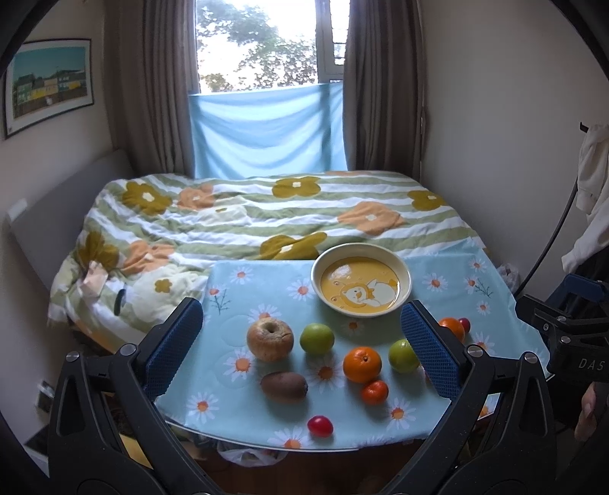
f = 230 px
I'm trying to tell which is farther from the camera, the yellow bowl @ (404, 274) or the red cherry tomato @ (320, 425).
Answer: the yellow bowl
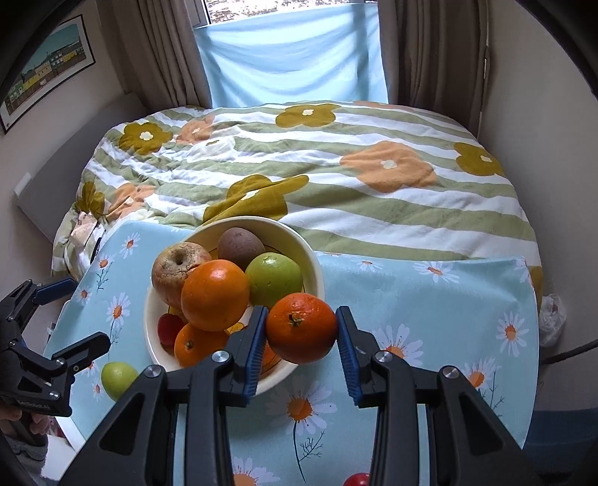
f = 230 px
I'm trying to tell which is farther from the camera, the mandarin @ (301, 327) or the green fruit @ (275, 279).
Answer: the green fruit
